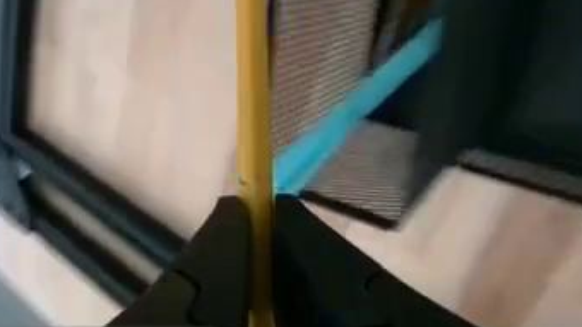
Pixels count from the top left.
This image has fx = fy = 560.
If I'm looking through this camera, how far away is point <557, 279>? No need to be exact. 25 cm
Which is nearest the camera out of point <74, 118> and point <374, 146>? point <374, 146>
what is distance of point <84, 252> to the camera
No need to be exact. 40 cm
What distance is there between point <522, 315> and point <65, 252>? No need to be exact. 31 cm
